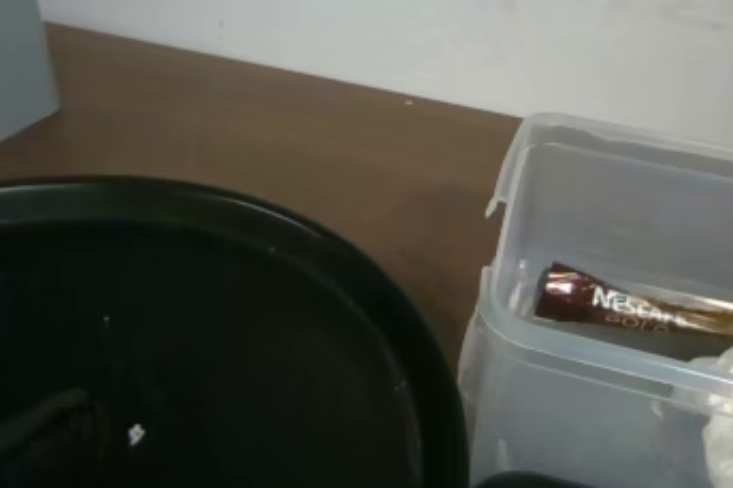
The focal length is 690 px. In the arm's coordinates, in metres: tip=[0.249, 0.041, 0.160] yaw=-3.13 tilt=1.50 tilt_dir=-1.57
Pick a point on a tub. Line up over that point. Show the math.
Tub: at (610, 401)
Going straight down, the gripper lands: below the picture
Offset right in the picture ~ 0.066 m
Offset up in the picture ~ 0.092 m
Picture right, in the arm's axes = (cos(yaw), sin(yaw)) = (cos(-3.13), sin(-3.13)) = (-1.000, -0.012)
Picture up, in the arm's axes = (-sin(yaw), cos(yaw)) = (0.012, -1.000)
Move = offset right * picture right + offset up * picture up = 0.066 * (-1.000, -0.012) + 0.092 * (0.012, -1.000) = (-0.065, -0.093) m
New position = tip + move = (0.249, 0.041) + (-0.065, -0.093) = (0.184, -0.052) m
Distance to move = sqrt((-0.065)**2 + (-0.093)**2) = 0.113 m
Already lined up (within 0.02 m)? 0.113 >= 0.02, so no
